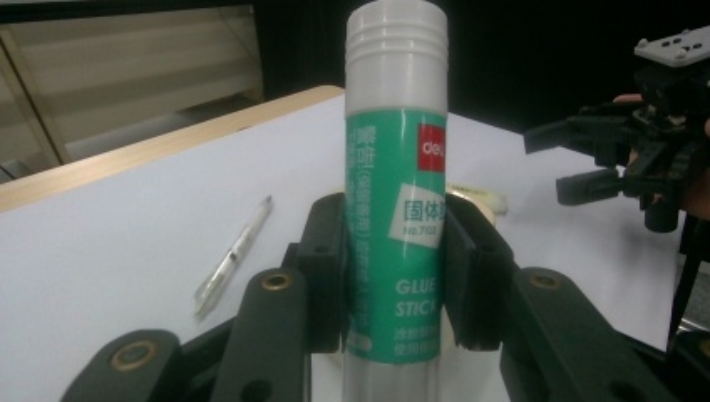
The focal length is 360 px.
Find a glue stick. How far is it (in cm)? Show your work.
Position in the image: (396, 44)
Opposite edges: (346, 200), (442, 201)
Apparent span = sqrt((442 - 346)^2 + (201 - 200)^2) = 96 px
Physical span: about 2.3 cm
Distance = focal length * physical span / apparent span = 360 * 2.3 / 96 = 8.6 cm
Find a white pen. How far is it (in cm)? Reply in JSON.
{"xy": [208, 293], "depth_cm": 26.4}
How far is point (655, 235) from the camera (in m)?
0.36
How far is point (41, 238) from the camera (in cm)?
31.0
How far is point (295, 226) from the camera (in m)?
0.34
